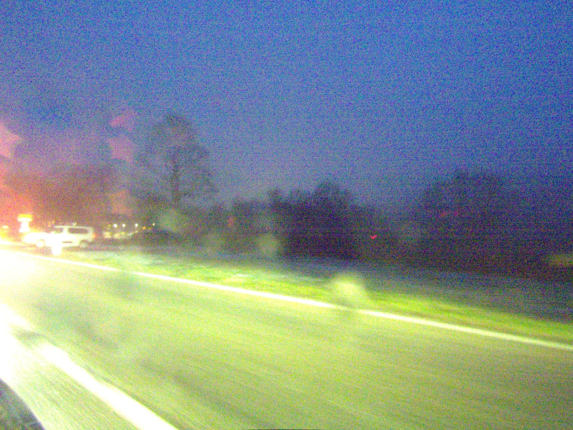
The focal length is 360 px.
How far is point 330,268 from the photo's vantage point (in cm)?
1557

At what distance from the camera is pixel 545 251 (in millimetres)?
14400

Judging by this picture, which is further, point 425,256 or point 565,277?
point 425,256

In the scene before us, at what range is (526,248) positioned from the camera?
15.3 metres

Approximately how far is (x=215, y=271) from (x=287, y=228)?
922 inches

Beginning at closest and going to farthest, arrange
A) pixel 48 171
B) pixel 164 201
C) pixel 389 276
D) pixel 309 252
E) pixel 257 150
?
pixel 257 150, pixel 389 276, pixel 309 252, pixel 48 171, pixel 164 201

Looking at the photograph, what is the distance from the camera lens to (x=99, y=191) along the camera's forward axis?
40140mm

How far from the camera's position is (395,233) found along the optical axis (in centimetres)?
2045

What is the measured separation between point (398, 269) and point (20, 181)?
51279mm

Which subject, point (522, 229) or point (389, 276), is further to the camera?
point (522, 229)

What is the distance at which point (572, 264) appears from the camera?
534 inches

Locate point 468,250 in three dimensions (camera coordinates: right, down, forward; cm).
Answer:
(859, 164, 1688)

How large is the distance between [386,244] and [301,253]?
7135 millimetres

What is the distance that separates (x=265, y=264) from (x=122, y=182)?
102ft

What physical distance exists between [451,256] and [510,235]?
18.3ft

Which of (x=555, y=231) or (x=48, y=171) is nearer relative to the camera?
(x=555, y=231)

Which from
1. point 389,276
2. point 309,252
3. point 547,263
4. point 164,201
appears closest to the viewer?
point 389,276

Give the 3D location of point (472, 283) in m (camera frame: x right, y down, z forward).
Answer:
(5.90, 2.10, 11.35)

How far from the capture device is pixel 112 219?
41.7 metres

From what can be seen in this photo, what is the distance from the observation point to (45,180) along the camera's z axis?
47.0 m

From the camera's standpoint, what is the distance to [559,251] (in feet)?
46.8

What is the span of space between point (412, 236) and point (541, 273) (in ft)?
21.5

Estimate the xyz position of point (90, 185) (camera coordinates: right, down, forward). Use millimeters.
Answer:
(-21757, -3235, 39669)
